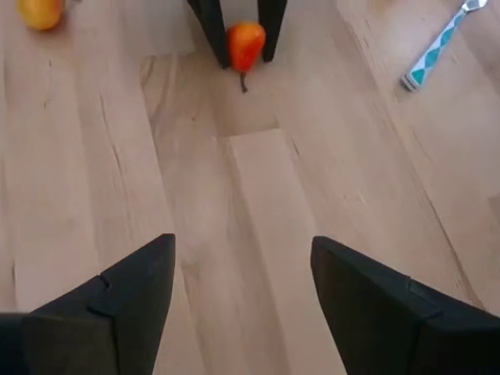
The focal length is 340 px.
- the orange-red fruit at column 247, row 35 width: 0.024 meters
